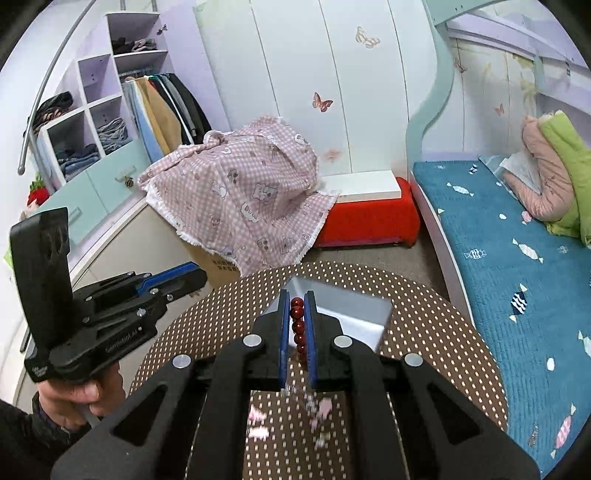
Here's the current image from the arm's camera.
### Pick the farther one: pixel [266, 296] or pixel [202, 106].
pixel [202, 106]

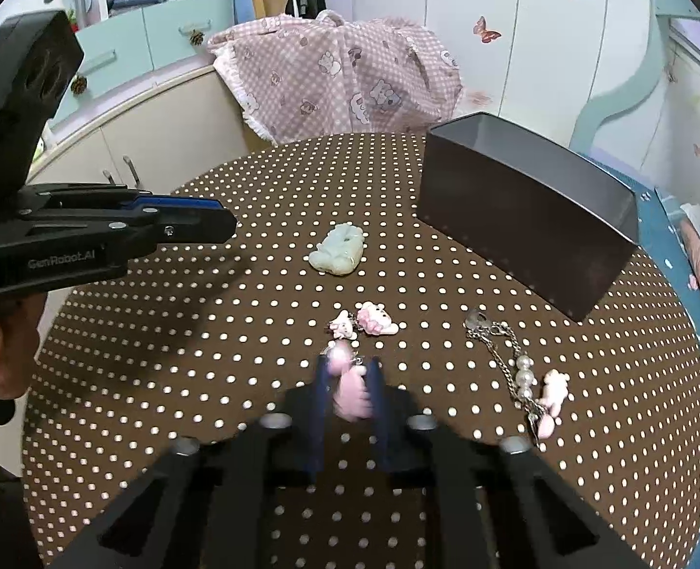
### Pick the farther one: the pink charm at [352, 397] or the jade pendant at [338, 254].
jade pendant

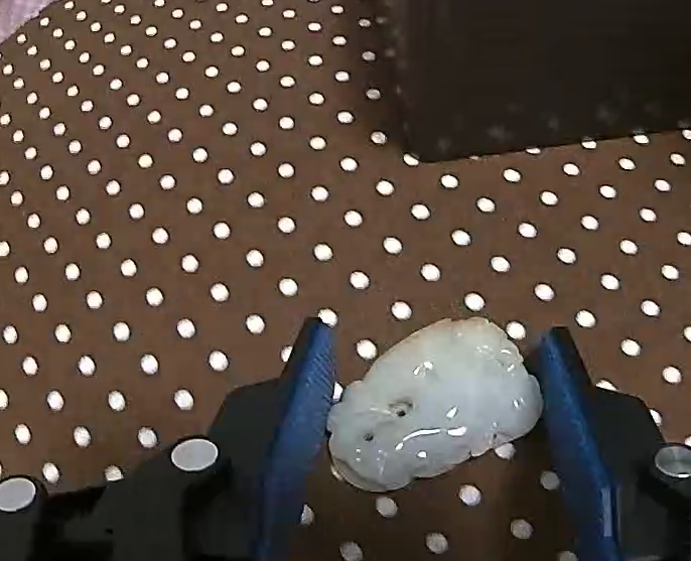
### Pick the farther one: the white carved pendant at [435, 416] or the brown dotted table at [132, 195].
brown dotted table

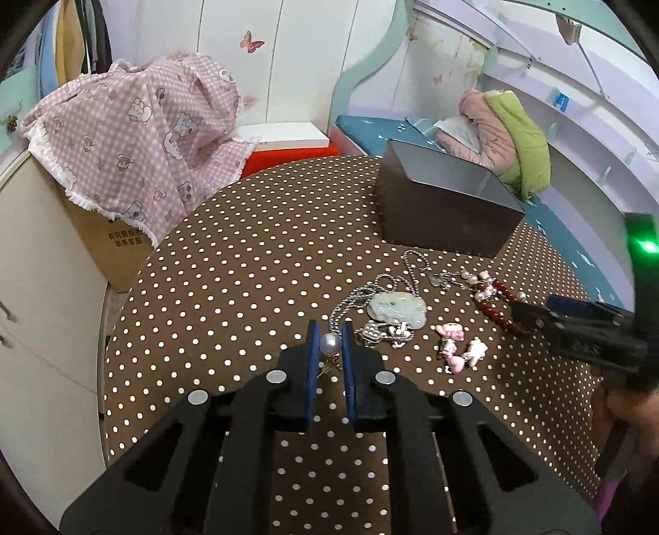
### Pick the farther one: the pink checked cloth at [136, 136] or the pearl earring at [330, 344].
pink checked cloth

